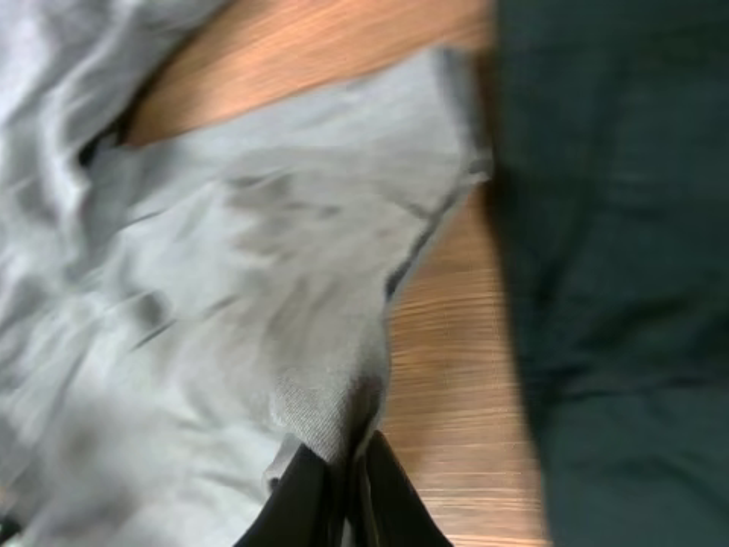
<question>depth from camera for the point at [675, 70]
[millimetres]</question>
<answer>210</answer>
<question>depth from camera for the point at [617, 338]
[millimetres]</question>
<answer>224</answer>
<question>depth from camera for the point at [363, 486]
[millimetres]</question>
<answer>69</answer>
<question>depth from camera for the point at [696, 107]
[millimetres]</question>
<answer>208</answer>
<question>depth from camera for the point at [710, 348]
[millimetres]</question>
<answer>212</answer>
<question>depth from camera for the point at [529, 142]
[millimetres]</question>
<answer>232</answer>
